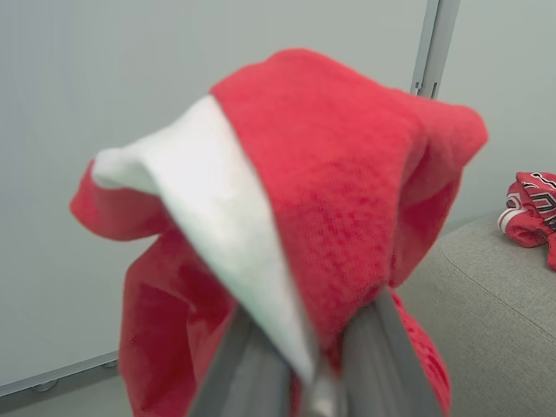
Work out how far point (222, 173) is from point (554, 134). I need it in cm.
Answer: 122.8
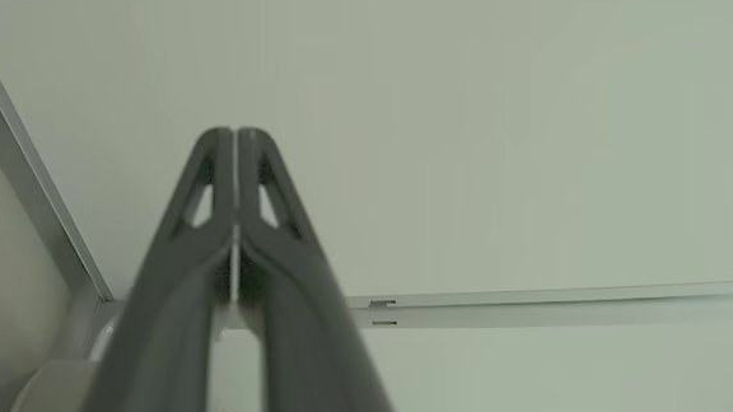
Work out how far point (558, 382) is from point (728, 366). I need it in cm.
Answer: 22.0
